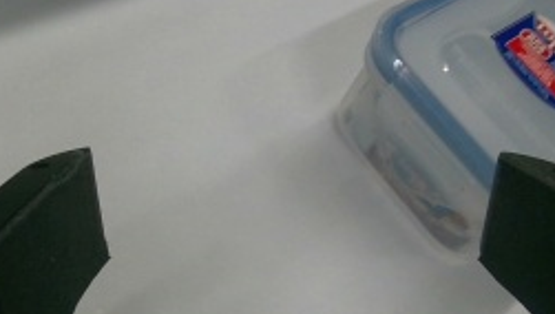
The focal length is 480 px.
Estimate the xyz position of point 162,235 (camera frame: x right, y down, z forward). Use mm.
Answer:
(-38, 26, 155)

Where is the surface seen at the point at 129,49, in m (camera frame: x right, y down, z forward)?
(-0.057, -0.041, 0.186)

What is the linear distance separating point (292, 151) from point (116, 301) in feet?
0.276

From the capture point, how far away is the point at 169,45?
7.60 inches

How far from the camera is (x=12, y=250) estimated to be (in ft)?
0.230

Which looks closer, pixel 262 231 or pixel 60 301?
pixel 60 301

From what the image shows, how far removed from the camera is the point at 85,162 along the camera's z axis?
0.095 meters

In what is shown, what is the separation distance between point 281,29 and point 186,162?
0.080m

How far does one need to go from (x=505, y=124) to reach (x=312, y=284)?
8.0 centimetres

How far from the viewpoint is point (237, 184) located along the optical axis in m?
0.172

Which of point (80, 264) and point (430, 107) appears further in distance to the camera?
point (430, 107)

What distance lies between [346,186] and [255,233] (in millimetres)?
42

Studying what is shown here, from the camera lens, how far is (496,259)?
99 millimetres

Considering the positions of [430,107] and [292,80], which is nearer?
[430,107]

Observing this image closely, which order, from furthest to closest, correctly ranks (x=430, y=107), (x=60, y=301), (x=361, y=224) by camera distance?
(x=361, y=224) → (x=430, y=107) → (x=60, y=301)

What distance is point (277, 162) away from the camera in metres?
0.182

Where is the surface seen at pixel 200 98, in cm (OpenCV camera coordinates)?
(-3.0, -2.2, 18.5)

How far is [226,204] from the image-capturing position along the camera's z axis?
0.167 meters

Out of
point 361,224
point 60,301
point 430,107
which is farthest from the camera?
point 361,224

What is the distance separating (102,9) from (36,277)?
14.3 cm

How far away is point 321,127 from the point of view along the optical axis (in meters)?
0.196

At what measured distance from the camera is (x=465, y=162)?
0.474 ft

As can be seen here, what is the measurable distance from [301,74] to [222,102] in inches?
1.55
